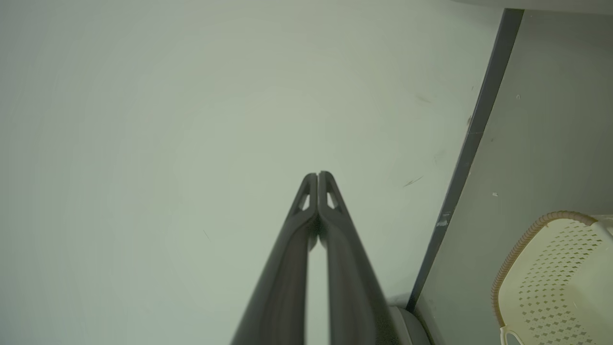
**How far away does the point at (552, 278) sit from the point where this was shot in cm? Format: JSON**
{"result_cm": 40.9}

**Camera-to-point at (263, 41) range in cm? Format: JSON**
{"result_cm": 43.9}

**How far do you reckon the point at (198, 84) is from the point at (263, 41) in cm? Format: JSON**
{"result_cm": 14.8}

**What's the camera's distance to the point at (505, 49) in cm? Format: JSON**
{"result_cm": 46.9}

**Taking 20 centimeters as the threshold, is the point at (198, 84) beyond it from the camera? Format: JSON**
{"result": true}

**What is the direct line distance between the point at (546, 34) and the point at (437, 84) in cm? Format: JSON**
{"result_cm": 19.3}

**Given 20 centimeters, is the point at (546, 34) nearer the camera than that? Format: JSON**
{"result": false}

